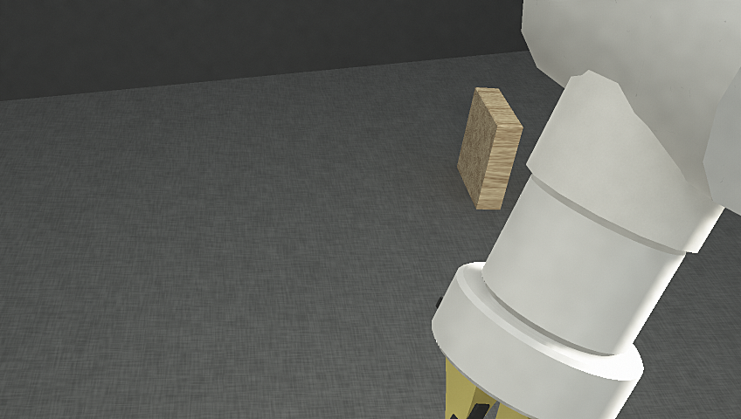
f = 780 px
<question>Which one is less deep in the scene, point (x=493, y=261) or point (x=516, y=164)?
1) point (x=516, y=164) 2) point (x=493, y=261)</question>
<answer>2)</answer>
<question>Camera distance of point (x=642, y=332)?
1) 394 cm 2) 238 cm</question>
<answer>2)</answer>
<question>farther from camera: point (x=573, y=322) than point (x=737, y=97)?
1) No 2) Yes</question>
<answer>2)</answer>
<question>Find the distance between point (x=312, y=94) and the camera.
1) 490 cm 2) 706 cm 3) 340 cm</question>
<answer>3)</answer>
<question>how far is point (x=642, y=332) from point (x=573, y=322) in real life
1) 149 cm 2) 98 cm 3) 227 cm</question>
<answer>3)</answer>
